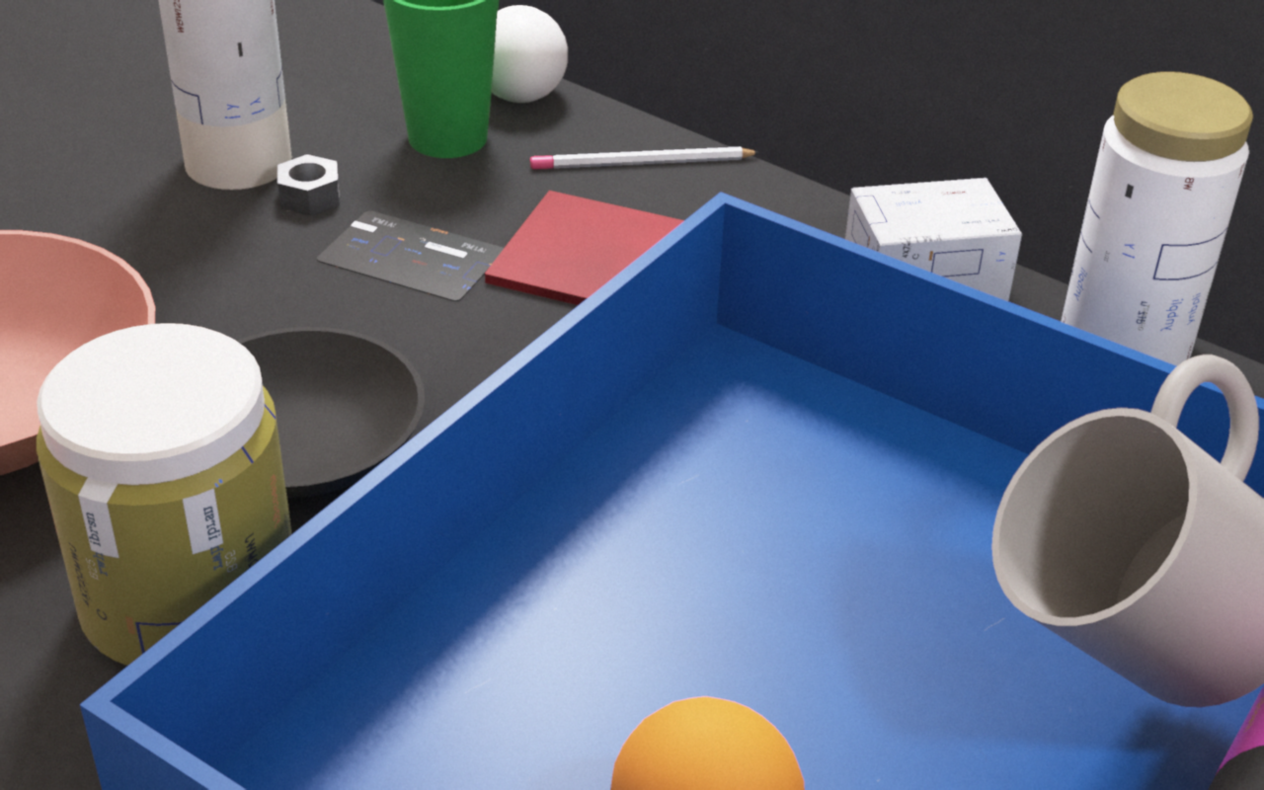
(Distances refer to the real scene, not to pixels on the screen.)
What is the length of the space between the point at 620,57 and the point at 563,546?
2.149ft

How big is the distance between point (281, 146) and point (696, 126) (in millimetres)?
416

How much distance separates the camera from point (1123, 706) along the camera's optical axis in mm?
684

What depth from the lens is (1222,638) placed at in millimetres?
600

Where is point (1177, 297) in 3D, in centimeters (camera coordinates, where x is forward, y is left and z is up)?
(81.7, -25.7, 4.6)

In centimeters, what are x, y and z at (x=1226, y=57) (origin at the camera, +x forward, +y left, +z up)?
(101.3, -34.8, 19.7)

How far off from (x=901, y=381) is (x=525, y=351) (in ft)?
0.640

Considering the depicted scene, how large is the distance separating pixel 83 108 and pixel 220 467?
1.565 feet

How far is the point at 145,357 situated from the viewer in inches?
26.03

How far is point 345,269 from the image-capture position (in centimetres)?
91.0

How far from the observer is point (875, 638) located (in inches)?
27.93

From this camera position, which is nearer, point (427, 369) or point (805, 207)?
point (427, 369)

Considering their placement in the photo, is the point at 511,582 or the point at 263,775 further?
the point at 511,582

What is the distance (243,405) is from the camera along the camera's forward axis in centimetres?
64.1

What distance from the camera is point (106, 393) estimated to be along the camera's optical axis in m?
0.644

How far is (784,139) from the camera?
1.255 metres

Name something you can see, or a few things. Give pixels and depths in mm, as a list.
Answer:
- box [940, 230]: 862 mm
- jar [1158, 212]: 788 mm

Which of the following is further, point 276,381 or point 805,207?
point 805,207
